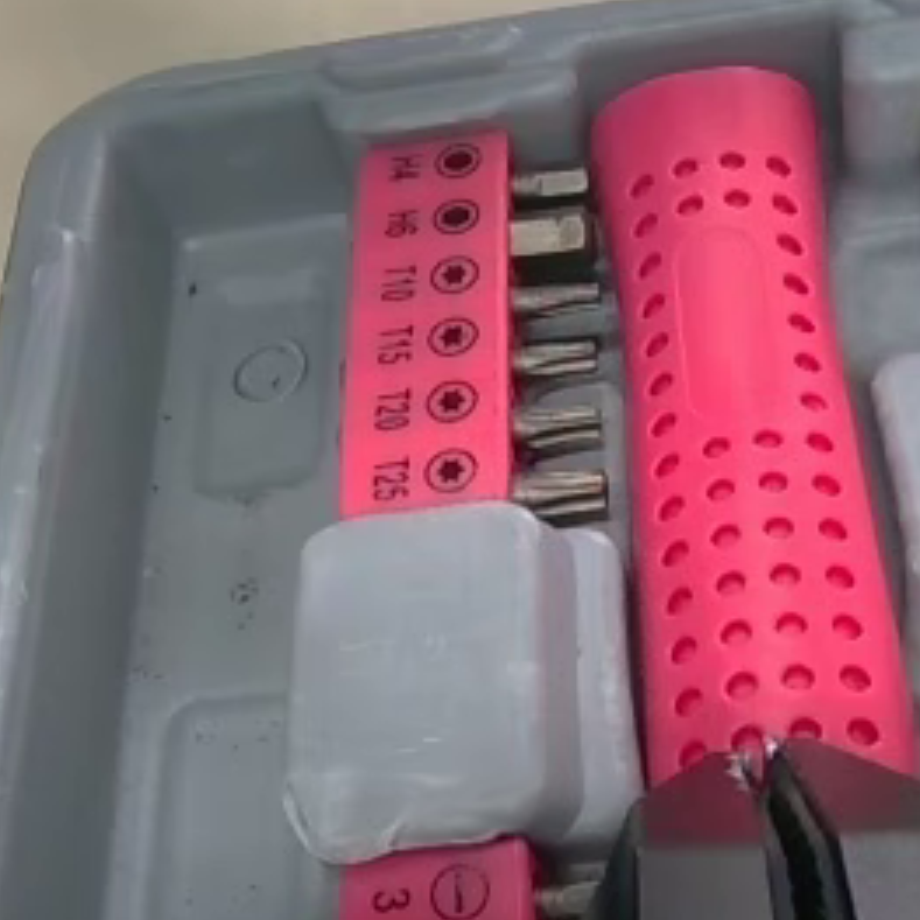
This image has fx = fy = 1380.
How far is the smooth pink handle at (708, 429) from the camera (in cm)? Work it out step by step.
Real span: about 1.9 cm
Edge pixels: (631, 437), (851, 416)
Span in the image = sqrt((851 - 631)^2 + (437 - 416)^2) = 221 px
Depth = focal length * real span / span in the image = 1380 * 1.9 / 221 = 11.9 cm
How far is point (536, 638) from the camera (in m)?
0.114
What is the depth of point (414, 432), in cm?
12.6
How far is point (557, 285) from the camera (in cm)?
13.9
